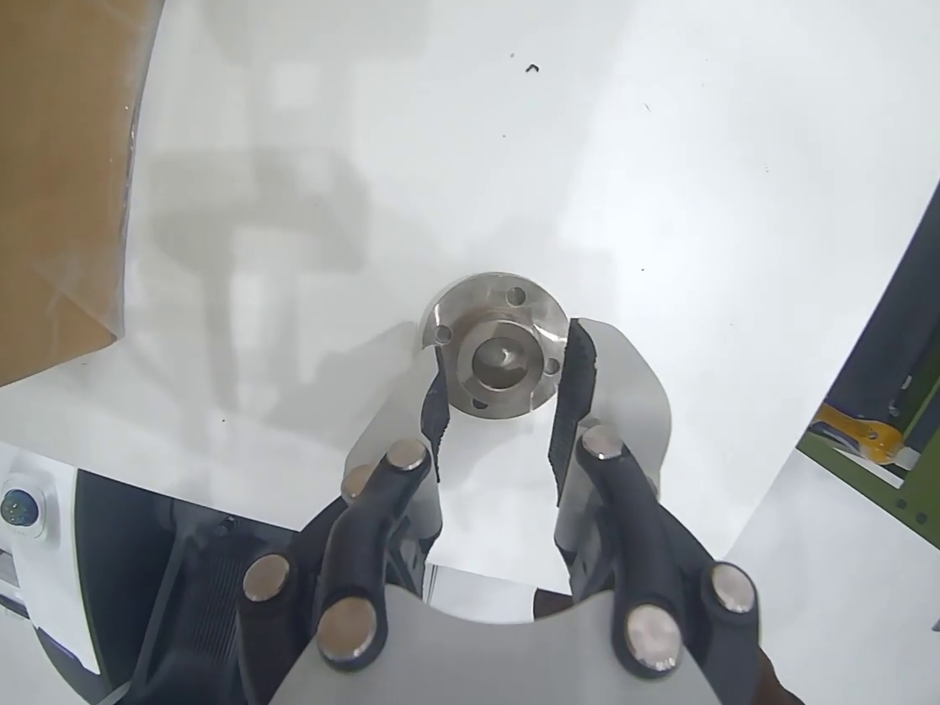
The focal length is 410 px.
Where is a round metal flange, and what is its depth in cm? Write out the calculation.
Pixel: (495, 322)
Opposite edges: (469, 277), (532, 410)
Apparent size = √((532 - 469)² + (410 - 277)²) = 147 px
Actual size ≈ 5.4 cm
Distance from the camera = focal length · actual size / apparent size = 410 · 5.4 / 147 = 15.1 cm
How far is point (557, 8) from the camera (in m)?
0.12
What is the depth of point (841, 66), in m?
0.13
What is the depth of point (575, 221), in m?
0.15
